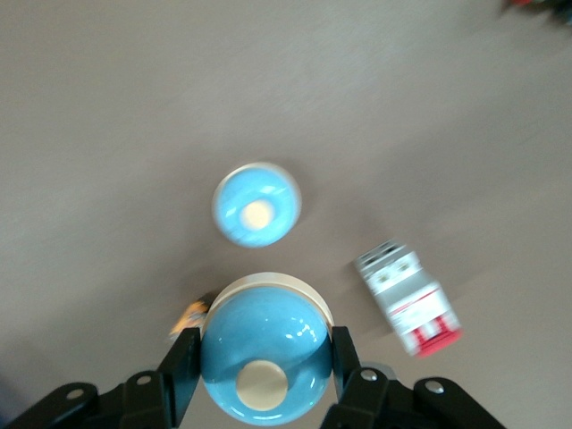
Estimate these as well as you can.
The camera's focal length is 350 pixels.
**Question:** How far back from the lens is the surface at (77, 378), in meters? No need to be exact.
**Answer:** 0.30 meters

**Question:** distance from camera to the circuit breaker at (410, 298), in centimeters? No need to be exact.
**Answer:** 24 centimeters

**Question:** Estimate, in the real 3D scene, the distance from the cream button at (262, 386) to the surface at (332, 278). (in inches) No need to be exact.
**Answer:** 7 inches

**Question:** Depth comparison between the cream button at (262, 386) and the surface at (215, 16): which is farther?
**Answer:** the surface at (215, 16)

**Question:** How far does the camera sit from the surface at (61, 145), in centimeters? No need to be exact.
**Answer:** 26 centimeters

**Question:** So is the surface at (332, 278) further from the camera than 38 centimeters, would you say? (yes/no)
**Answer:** no

